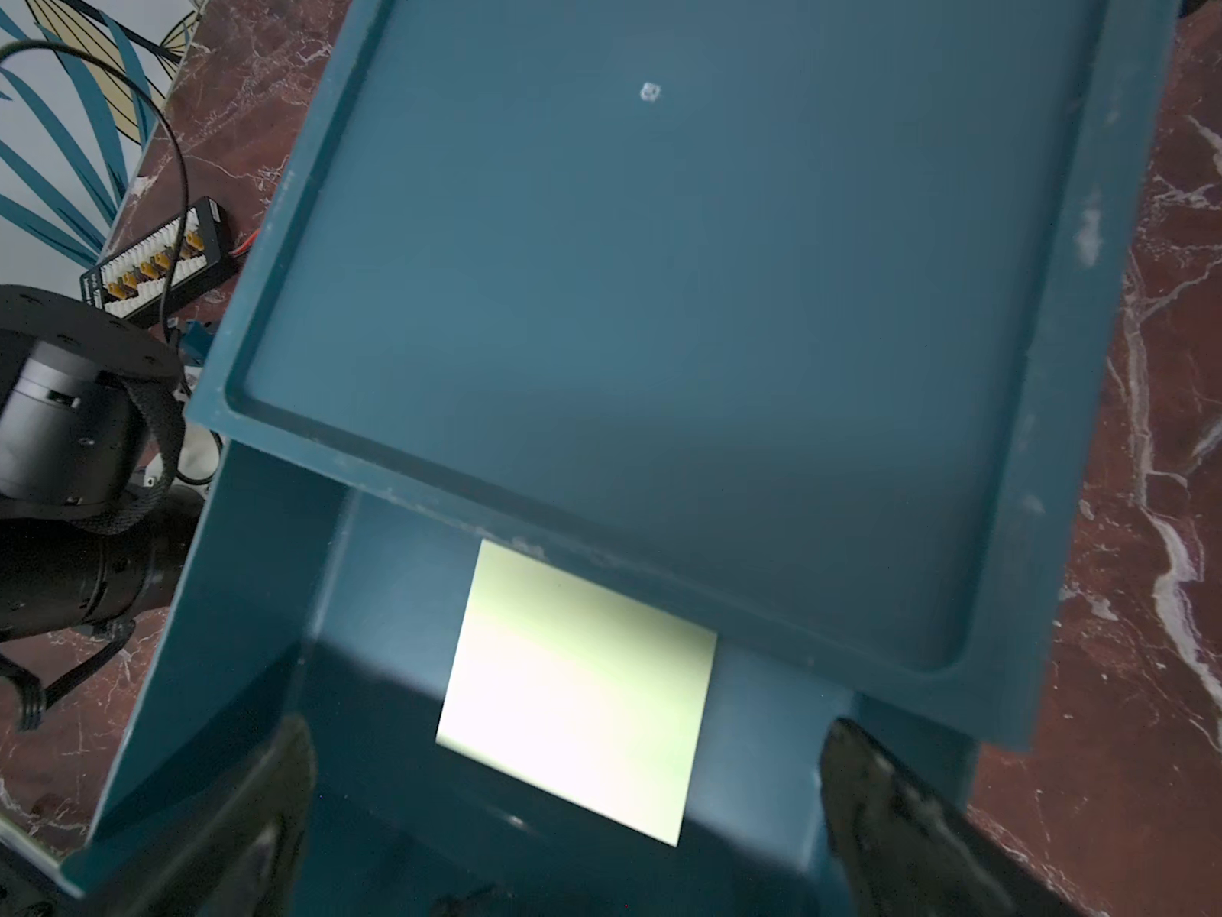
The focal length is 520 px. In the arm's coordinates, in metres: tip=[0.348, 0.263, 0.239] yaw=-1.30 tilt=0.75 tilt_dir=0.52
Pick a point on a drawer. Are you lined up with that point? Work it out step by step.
Drawer: pixel (635, 277)
Going straight down, the gripper lands at: (610, 689)
Gap right in the picture ~ 0.014 m
Gap up in the picture ~ 0.089 m
Picture right, in the arm's axes = (cos(yaw), sin(yaw)) = (cos(-1.30), sin(-1.30)) = (0.267, -0.964)
Picture up, in the arm's axes = (-sin(yaw), cos(yaw)) = (0.964, 0.267)
Move = gap right * picture right + gap up * picture up = 0.014 * (0.267, -0.964) + 0.089 * (0.964, 0.267) = (0.090, 0.010) m
Target = tip + move = (0.348, 0.263) + (0.090, 0.010) = (0.438, 0.273) m
Distance to move = sqrt(0.090**2 + 0.010**2) = 0.091 m
Lined up (within 0.02 m)? 0.091 >= 0.02, so no
